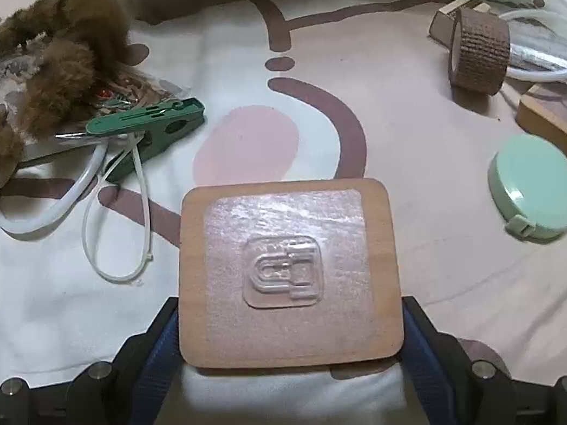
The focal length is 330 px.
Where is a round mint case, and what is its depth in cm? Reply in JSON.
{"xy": [535, 185], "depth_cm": 11.4}
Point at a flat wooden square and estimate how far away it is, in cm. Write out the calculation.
Location: (290, 274)
Endpoints: (179, 280), (397, 268)
Apparent size = √((397 − 179)² + (280 − 268)²) = 218 px
Real size ≈ 7.2 cm
Depth = focal length × real size / apparent size = 330 × 7.2 / 218 = 10.9 cm
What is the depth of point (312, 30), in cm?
16.7
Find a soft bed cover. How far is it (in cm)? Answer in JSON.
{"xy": [21, 307], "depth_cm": 10.7}
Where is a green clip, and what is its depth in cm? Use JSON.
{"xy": [154, 123], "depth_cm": 12.4}
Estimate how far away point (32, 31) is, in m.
0.155
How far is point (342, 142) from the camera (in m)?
0.138
